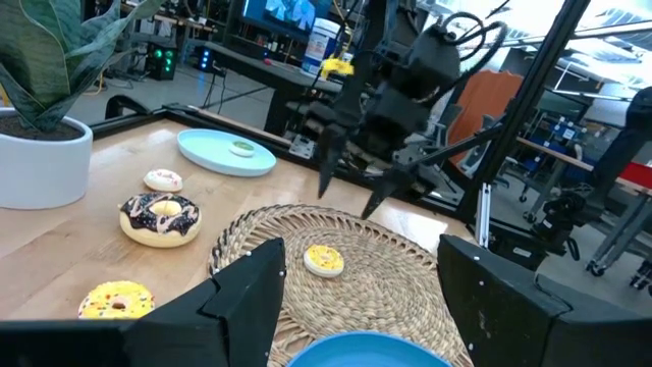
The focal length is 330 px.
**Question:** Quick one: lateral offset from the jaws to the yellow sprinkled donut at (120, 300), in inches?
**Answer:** 6.8 in left.

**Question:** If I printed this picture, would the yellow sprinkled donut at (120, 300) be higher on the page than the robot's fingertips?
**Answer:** No.

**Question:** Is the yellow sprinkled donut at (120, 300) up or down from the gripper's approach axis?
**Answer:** Down.

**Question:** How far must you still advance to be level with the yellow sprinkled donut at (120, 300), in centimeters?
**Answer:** Around 11.4 cm.

